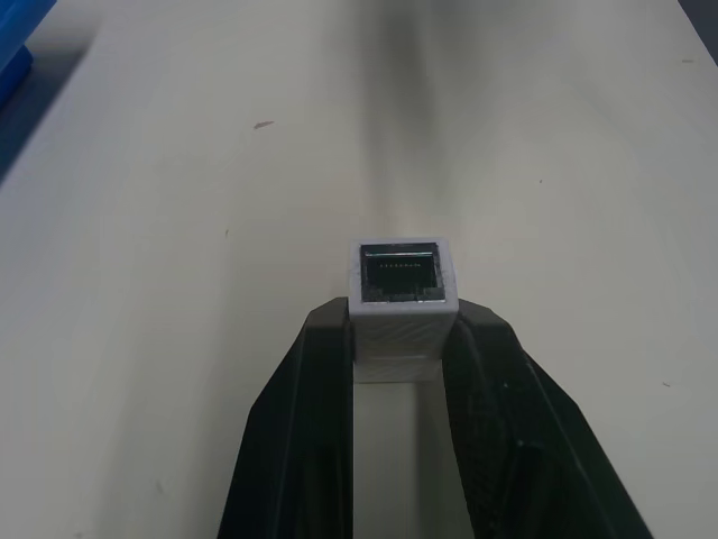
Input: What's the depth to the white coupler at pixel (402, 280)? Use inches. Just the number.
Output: 3.3
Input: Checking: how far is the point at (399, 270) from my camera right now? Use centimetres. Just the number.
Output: 8.5
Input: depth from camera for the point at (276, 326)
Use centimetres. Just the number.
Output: 11.2
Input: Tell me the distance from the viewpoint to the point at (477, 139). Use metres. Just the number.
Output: 0.147
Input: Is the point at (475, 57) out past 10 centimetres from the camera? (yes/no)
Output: yes
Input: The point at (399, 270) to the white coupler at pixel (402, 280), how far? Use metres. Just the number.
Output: 0.002
